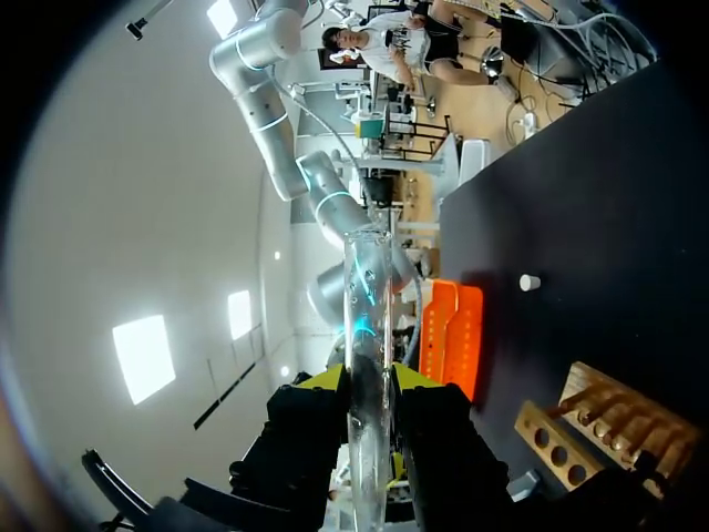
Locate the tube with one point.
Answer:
(366, 299)

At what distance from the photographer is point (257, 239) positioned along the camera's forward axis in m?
3.629

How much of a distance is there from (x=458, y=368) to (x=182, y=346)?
2.309m

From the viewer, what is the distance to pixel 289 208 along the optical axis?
511.9 centimetres

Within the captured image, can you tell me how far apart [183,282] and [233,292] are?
1050mm

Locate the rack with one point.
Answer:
(604,427)

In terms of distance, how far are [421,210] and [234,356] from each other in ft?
11.301

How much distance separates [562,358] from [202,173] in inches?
114.63

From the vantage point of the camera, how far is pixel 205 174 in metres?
1.970

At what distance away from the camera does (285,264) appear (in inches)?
193.82

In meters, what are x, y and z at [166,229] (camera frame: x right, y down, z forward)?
(-1.742, -0.416, 1.471)

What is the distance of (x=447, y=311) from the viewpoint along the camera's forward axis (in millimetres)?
546

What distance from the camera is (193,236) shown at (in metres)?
1.896

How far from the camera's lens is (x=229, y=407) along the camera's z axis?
7.434ft

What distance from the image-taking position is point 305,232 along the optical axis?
17.340 feet

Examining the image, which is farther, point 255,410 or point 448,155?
point 255,410

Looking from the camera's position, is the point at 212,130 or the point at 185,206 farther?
the point at 212,130

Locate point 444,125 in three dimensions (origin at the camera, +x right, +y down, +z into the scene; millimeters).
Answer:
(915, -1777, 2232)

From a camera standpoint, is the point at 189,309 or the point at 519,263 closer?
the point at 519,263
